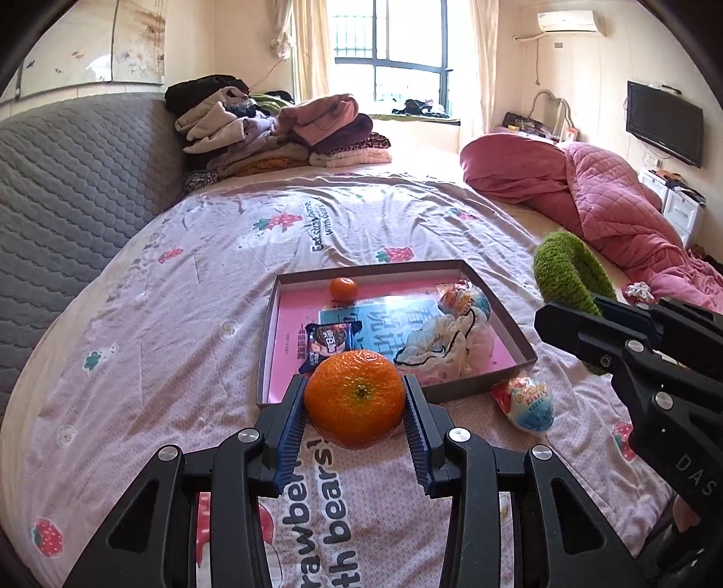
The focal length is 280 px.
**How much distance separates the camera from the spot at pixel 294,429? [cm]**
8.9 cm

**How much distance separates the camera from the spot at pixel 129,388? [cm]**
25.9 cm

**How much distance separates the camera from the spot at pixel 293,296? [cm]**
40.5 cm

